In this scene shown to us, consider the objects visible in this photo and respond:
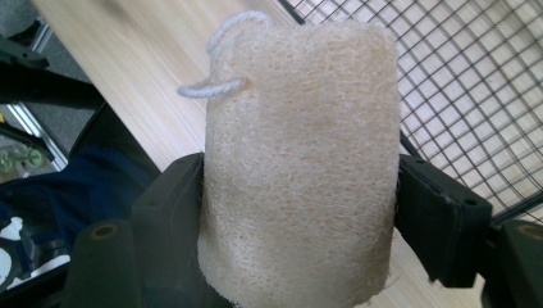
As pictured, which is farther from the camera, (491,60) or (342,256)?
(491,60)

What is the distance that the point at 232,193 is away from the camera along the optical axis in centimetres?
7.4

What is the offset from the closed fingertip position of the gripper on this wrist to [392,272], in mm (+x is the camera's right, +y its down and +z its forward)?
(99, 99, 133)

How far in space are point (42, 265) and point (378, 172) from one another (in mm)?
440

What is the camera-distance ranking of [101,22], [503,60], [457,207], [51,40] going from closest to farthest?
[457,207]
[503,60]
[101,22]
[51,40]

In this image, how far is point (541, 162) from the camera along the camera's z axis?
203 mm

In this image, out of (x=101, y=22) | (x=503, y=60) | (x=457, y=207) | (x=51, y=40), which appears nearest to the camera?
(x=457, y=207)

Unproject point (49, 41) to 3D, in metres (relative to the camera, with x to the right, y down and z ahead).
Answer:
(-0.945, -0.476, 1.177)

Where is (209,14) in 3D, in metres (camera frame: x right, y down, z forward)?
(-0.058, -0.132, 0.263)

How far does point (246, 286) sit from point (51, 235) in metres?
0.40

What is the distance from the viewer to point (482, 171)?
21.5 cm

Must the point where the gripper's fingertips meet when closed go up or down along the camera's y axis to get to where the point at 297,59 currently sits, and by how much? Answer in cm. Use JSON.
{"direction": "up", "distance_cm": 2.9}

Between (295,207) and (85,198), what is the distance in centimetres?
40.6

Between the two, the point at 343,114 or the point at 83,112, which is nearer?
the point at 343,114

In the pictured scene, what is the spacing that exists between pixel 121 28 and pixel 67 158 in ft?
4.14

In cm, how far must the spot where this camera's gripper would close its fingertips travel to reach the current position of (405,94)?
15.9

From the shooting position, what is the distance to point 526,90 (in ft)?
0.66

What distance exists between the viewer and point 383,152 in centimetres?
7.1

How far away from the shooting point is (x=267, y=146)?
0.07m

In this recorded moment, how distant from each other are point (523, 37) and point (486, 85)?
0.04 metres

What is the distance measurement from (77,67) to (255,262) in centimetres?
140.2

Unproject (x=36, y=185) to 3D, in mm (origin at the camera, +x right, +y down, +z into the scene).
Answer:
(-343, 46, 404)

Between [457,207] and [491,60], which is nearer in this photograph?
[457,207]

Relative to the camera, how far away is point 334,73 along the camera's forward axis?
0.07m

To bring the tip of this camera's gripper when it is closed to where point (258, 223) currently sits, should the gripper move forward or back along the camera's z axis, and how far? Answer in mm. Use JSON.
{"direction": "back", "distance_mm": 39}

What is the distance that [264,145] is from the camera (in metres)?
0.07

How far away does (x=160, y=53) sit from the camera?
0.931 feet
